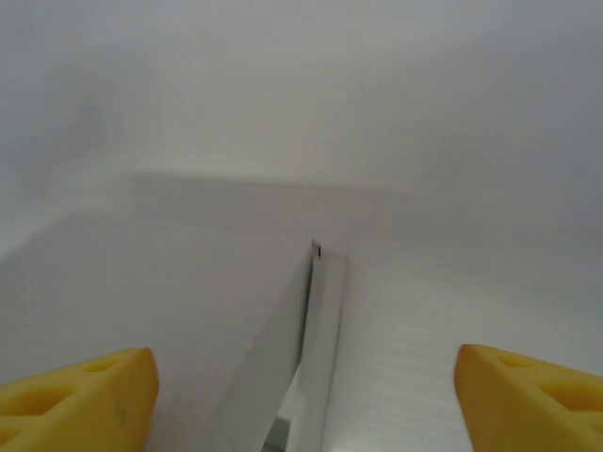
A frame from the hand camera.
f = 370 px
The spot at (x=172, y=398) appears at a camera distance of 0.103 m.
The spot at (x=74, y=155) appears at a camera distance of 0.267 m.
The spot at (x=178, y=58) appears at a camera distance of 0.239 m.
The spot at (x=403, y=429) appears at a camera distance of 0.156 m.
The spot at (x=450, y=166) appears at a camera distance of 0.163 m.
